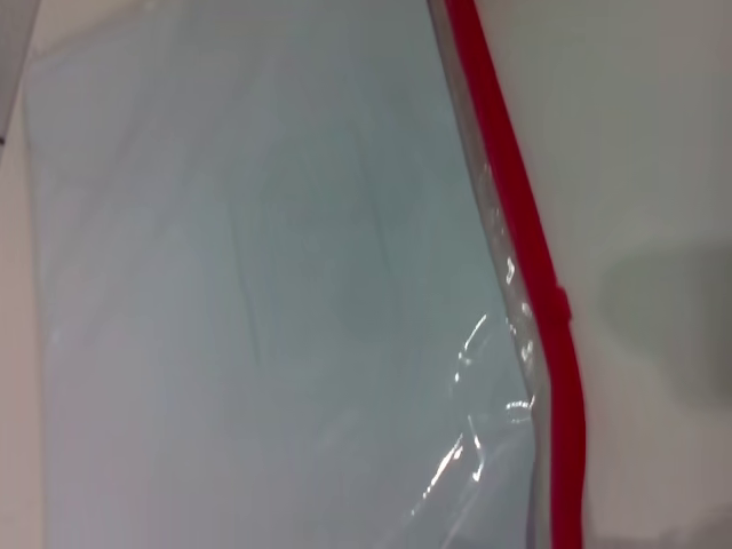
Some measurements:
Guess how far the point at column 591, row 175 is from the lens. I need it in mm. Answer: around 226 mm
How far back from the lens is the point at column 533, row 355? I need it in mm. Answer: around 220 mm
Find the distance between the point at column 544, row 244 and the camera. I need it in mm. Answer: around 227 mm
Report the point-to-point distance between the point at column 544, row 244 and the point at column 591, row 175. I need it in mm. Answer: around 27 mm
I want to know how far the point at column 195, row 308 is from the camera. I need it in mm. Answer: around 282 mm
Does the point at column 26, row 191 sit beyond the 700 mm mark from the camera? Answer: nope
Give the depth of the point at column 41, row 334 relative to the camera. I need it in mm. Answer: around 317 mm
